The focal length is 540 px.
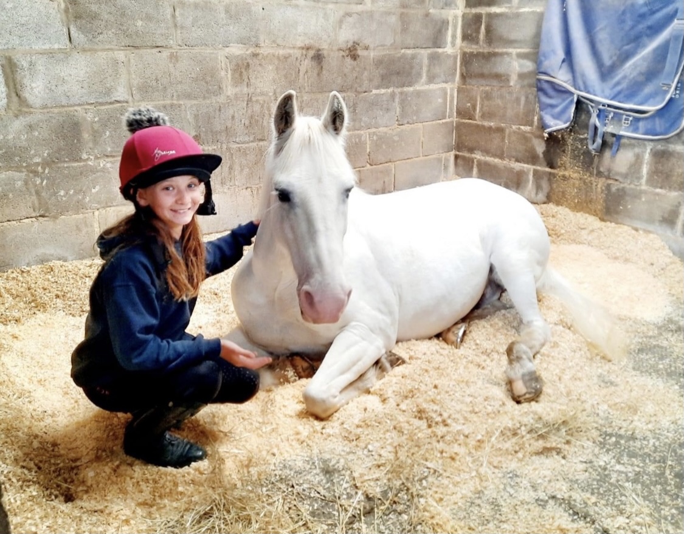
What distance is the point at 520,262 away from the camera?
8.29 feet

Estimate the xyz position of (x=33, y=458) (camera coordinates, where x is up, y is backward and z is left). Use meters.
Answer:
(-0.60, -1.67, 0.96)

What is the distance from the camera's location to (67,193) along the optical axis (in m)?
3.09

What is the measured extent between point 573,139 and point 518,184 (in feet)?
1.97

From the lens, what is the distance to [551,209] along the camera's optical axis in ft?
13.9

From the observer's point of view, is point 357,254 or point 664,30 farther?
point 664,30

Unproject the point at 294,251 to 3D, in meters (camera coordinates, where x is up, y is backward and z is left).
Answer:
(0.05, -1.69, 0.15)

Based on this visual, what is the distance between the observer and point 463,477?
5.46ft

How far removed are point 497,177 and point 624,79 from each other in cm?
129

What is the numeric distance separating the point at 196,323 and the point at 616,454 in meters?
1.90

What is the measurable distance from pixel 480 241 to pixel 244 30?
6.74 ft

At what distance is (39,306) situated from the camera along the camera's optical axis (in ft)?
9.41

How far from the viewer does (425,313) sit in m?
2.39

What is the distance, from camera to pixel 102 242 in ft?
4.90

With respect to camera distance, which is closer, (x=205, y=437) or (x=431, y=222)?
(x=205, y=437)

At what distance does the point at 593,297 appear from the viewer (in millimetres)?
3062

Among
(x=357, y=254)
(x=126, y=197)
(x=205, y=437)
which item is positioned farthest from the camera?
(x=357, y=254)

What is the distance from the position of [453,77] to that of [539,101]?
91 cm

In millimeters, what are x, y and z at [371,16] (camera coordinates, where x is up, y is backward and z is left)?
(1858, -3996, -220)

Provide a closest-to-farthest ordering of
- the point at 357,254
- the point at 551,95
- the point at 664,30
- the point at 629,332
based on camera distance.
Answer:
1. the point at 357,254
2. the point at 629,332
3. the point at 664,30
4. the point at 551,95

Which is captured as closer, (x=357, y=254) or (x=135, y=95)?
(x=357, y=254)

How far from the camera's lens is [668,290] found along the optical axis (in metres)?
3.21

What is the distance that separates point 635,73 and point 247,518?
357 centimetres
